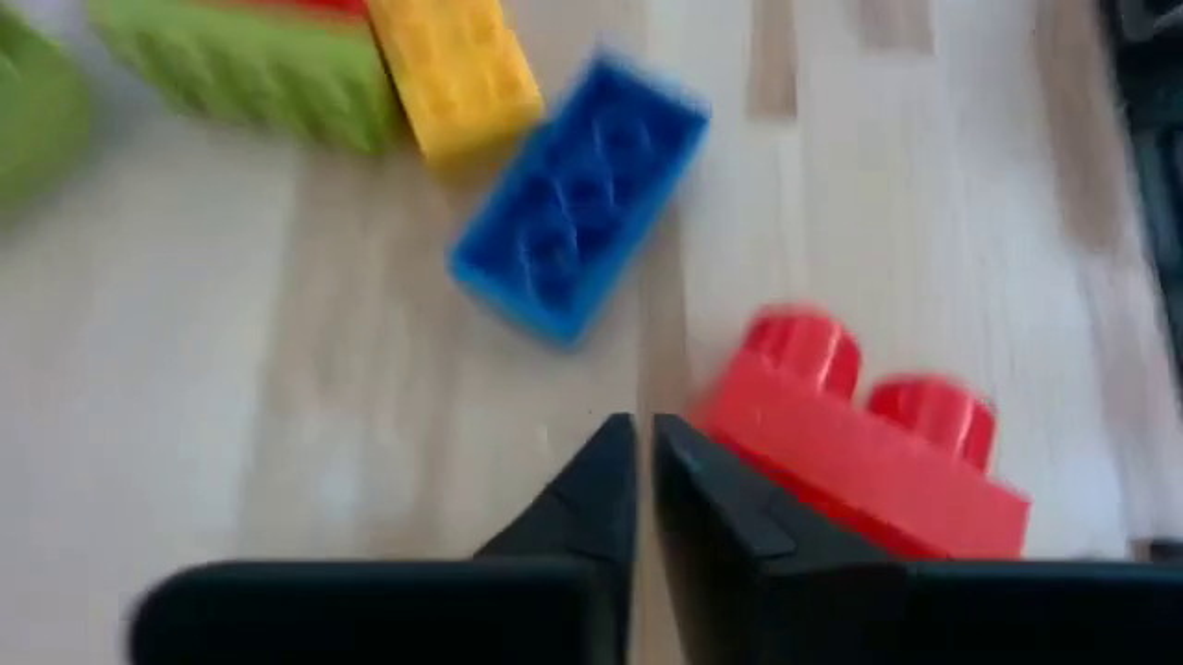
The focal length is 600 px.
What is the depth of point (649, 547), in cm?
13.7
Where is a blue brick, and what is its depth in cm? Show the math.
Location: (557, 233)
Edges: (518, 155), (645, 237)
Span in pixels = sqrt((645 - 518)^2 + (237 - 155)^2) = 151 px
Physical span ≈ 3.4 cm
Depth = focal length * physical span / span in pixels = 600 * 3.4 / 151 = 13.5 cm
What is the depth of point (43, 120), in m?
0.137
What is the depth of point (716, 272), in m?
0.154
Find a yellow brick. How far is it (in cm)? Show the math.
Location: (463, 74)
Edges: (399, 90), (519, 47)
Span in pixels = sqrt((519 - 399)^2 + (90 - 47)^2) = 127 px
Physical span ≈ 3.0 cm
Depth = focal length * physical span / span in pixels = 600 * 3.0 / 127 = 14.2 cm
